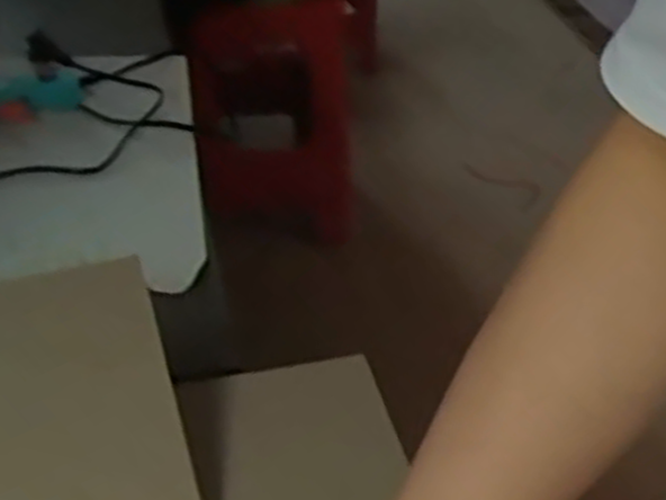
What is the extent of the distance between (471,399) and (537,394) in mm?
22

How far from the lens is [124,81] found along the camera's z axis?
30.94 inches

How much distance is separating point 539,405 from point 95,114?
56.9 cm

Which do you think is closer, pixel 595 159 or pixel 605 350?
pixel 605 350

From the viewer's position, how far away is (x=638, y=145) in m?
0.33

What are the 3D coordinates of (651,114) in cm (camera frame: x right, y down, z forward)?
(11.0, -4.7, 31.2)

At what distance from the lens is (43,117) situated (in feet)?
2.49

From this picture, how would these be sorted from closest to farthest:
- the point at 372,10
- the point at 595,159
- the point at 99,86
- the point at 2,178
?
the point at 595,159 < the point at 2,178 < the point at 99,86 < the point at 372,10

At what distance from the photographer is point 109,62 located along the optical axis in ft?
2.65

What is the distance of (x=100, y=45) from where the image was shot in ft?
5.95

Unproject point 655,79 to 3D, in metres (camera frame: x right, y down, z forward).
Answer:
(0.109, -0.057, 0.304)

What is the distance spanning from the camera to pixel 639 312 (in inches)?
12.07

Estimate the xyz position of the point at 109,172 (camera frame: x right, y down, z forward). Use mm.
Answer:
(-178, -61, 700)

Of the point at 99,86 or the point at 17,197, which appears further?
the point at 99,86

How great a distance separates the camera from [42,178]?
690 mm

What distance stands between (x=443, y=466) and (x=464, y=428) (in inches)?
0.58

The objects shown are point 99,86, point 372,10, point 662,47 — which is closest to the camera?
point 662,47

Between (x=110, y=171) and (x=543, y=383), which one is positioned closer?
(x=543, y=383)

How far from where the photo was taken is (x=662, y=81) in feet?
0.99

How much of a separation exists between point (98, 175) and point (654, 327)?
0.50m

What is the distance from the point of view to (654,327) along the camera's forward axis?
30.7 cm

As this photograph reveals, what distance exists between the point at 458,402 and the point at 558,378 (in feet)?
0.12

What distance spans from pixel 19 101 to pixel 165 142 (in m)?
0.14
